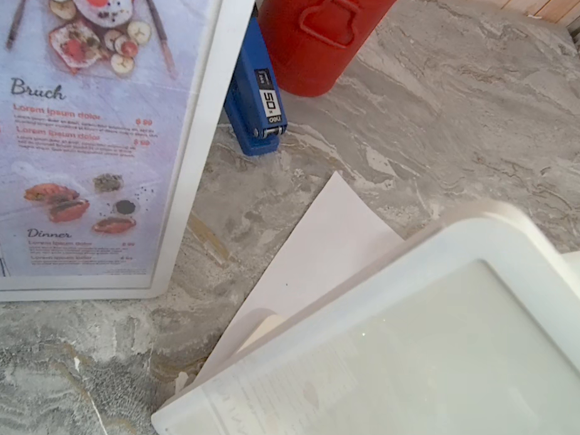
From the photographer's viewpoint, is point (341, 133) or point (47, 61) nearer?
point (47, 61)

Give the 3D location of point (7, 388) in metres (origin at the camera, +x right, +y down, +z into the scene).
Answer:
(-0.152, 0.086, 0.211)

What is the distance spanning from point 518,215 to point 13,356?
24.5 centimetres

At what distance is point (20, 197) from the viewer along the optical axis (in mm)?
171

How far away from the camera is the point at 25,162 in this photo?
159 mm

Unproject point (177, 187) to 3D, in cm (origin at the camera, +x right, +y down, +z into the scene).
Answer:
(-5.2, -1.2, 19.1)

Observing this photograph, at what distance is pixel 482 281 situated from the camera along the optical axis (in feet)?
0.361

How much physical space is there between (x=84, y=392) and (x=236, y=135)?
0.200m

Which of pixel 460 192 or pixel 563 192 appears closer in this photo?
pixel 460 192

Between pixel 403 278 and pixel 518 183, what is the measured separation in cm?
40.7

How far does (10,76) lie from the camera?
133 mm

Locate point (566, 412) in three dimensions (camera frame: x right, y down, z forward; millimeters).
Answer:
(67, 45, 108)

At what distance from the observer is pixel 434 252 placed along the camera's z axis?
0.114 meters

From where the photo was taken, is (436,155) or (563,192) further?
(563,192)

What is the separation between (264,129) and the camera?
0.309m

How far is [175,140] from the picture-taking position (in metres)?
0.171

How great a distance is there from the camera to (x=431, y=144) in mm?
432

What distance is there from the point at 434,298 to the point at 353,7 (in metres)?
0.239

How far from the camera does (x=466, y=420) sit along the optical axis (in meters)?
0.125

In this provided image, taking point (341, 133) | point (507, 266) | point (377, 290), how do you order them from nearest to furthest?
point (507, 266), point (377, 290), point (341, 133)

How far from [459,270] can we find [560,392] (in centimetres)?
3.6

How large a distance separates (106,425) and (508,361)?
20.8 centimetres

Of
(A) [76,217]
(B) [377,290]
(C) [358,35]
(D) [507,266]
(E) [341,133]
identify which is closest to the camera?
(D) [507,266]
